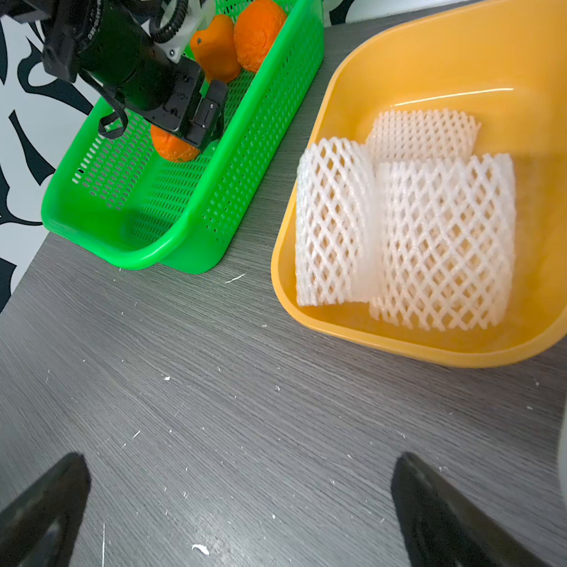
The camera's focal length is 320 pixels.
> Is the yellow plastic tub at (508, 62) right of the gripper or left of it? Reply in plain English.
From what I can see, right.
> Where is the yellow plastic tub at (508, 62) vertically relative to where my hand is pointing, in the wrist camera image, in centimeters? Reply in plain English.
That's 12.2 cm up, gripper frame.
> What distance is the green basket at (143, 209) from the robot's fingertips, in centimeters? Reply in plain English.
Approximately 40.5 cm.
